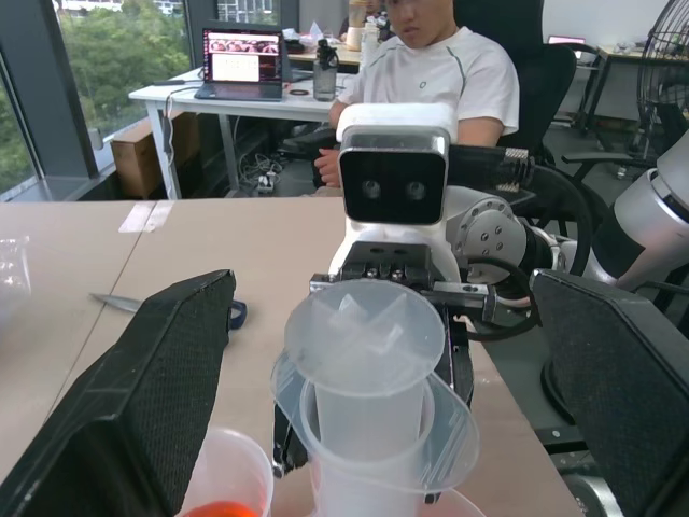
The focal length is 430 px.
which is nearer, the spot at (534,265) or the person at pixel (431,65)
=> spot at (534,265)
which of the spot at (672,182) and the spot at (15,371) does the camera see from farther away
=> spot at (15,371)
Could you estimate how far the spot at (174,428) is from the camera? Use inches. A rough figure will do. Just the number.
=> 3
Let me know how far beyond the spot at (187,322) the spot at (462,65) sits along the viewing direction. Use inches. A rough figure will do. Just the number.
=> 36
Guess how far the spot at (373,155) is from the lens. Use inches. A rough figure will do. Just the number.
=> 6
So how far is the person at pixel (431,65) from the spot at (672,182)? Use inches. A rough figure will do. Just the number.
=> 34
